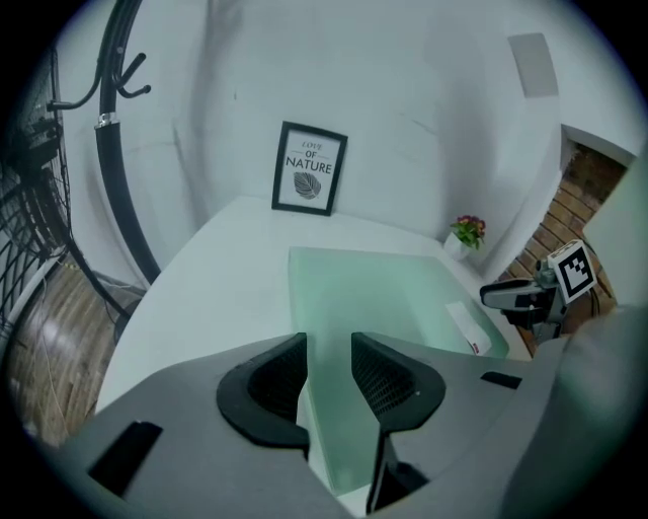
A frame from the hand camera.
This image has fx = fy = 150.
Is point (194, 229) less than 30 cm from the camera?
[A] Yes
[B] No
B
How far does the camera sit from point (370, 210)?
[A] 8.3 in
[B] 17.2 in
B
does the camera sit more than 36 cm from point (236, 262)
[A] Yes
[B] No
B
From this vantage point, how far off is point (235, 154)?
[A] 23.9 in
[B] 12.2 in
B
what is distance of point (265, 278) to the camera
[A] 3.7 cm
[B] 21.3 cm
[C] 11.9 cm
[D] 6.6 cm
B
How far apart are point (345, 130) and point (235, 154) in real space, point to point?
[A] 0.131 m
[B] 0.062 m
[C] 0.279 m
C
